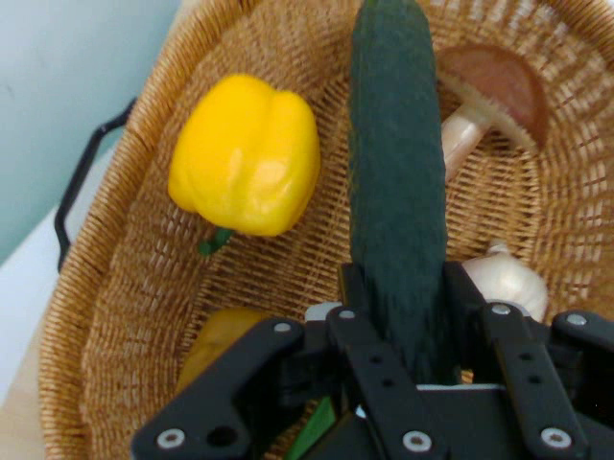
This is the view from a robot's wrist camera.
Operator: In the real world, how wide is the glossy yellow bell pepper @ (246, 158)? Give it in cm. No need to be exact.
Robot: I'd estimate 7 centimetres.
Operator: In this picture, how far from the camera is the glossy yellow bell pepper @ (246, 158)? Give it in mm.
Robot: Roughly 281 millimetres.
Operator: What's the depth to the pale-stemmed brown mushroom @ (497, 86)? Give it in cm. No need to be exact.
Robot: Looks like 29 centimetres.
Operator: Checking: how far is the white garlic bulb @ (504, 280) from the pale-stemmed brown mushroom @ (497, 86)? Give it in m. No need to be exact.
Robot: Approximately 0.10 metres.
